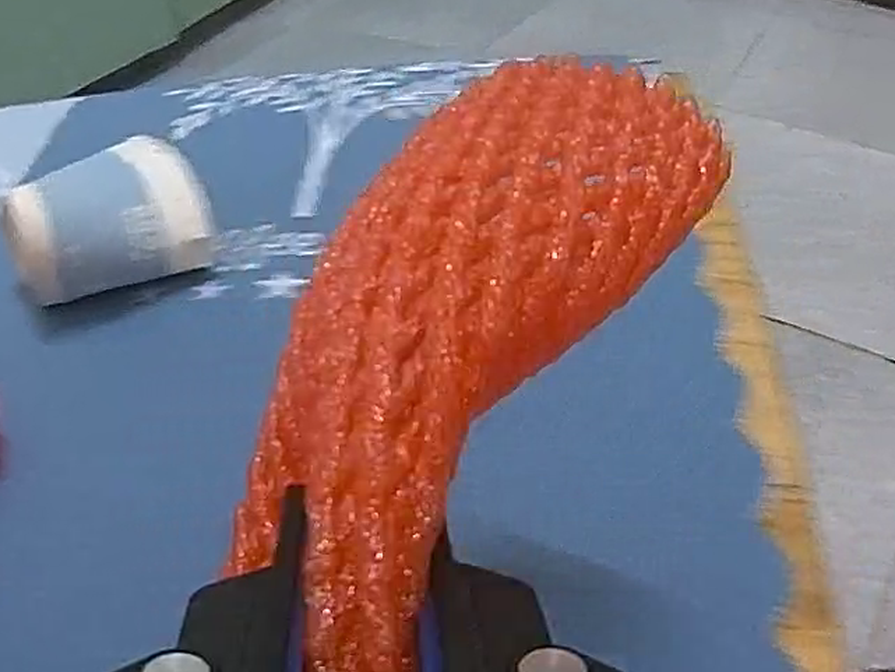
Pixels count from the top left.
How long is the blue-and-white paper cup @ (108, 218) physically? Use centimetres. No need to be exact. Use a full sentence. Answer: Along its longest axis, the blue-and-white paper cup @ (108, 218) measures 8 cm.
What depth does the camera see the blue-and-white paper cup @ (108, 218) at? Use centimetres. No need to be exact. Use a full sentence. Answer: The estimated depth of the blue-and-white paper cup @ (108, 218) from the camera is 33 cm.
